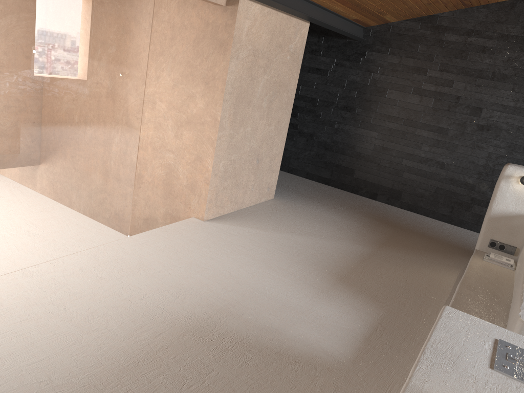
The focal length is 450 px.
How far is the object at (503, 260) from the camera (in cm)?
434.6
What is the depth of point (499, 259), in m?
4.353
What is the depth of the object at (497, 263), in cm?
435.6
